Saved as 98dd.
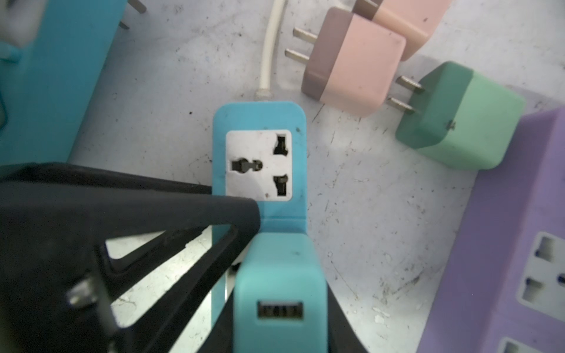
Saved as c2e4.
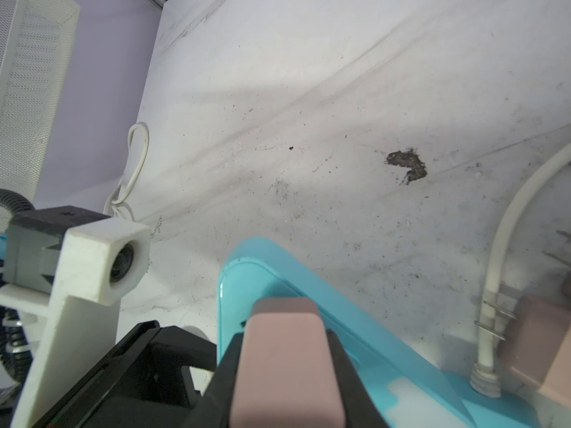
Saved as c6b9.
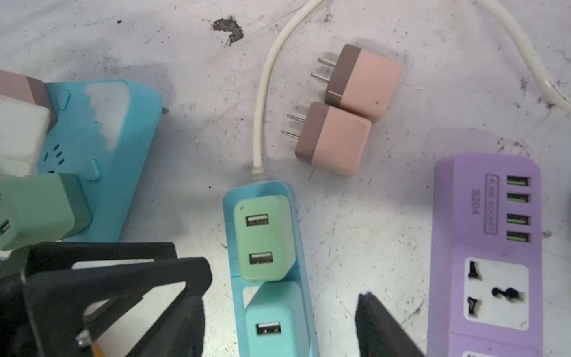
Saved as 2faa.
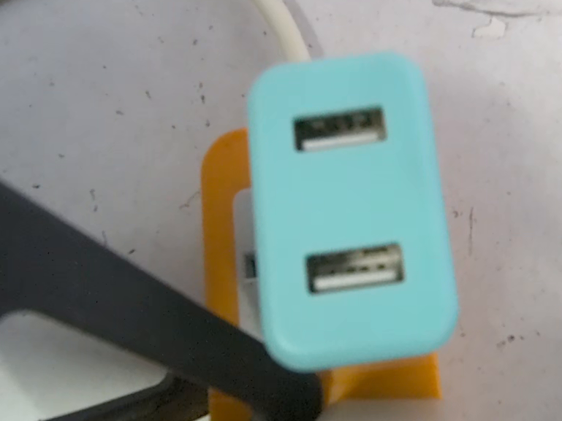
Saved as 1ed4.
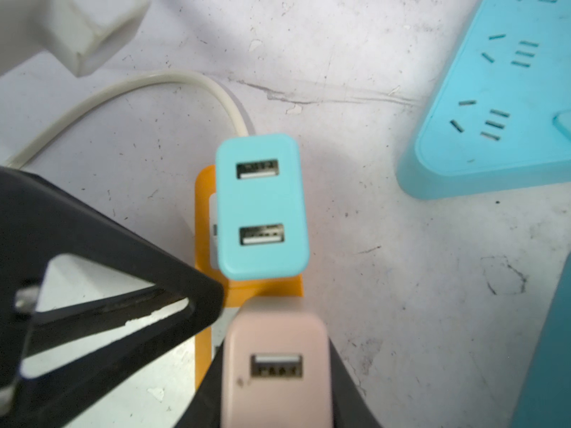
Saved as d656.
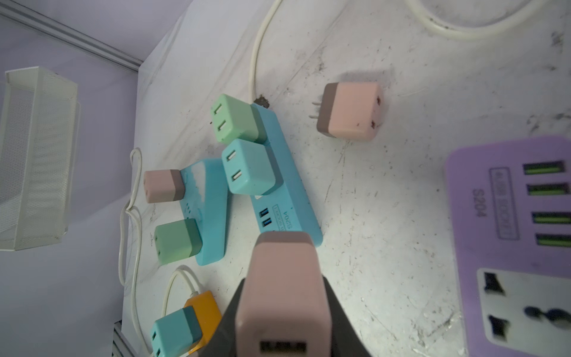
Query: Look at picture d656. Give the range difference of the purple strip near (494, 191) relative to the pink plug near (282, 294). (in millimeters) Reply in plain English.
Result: The camera's distance to the purple strip near (494, 191) is greater than its distance to the pink plug near (282, 294) by 44 mm.
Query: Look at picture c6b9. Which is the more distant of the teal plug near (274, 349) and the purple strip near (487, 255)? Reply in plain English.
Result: Between the teal plug near (274, 349) and the purple strip near (487, 255), the one lying at greater depth is the purple strip.
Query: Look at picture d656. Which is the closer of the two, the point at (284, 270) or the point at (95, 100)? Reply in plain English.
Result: Weighing the point at (284, 270) against the point at (95, 100) for camera distance, the nearer is the point at (284, 270).
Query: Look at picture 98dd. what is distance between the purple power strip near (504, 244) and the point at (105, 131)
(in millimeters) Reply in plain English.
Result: The distance separating the purple power strip near (504, 244) and the point at (105, 131) is roughly 243 mm.
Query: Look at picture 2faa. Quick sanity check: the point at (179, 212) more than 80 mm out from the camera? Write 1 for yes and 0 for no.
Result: 1
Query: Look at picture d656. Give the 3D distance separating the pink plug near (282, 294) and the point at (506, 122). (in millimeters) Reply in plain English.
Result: Going straight from the pink plug near (282, 294) to the point at (506, 122) covers 167 mm.
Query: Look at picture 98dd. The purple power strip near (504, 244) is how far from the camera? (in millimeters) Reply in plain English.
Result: The purple power strip near (504, 244) is at a depth of 98 mm.
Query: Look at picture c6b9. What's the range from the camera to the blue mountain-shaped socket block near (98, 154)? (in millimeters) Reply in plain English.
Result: The camera is separated from the blue mountain-shaped socket block near (98, 154) by 201 mm.
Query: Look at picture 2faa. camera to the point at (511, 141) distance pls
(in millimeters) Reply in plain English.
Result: The scene depth at the point at (511, 141) is 135 mm.
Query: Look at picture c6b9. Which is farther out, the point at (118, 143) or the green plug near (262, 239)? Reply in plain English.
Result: Seen from the camera, of the point at (118, 143) and the green plug near (262, 239) the further one is the point at (118, 143).
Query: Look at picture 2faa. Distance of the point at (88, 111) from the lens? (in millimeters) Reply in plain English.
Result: The estimated depth of the point at (88, 111) from the camera is 166 mm.
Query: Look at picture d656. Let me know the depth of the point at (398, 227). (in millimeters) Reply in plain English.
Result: From where the picture was taken, the point at (398, 227) is about 156 mm away.
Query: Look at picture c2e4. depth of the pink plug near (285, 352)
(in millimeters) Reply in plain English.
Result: Relative to the camera, the pink plug near (285, 352) sits at a depth of 66 mm.
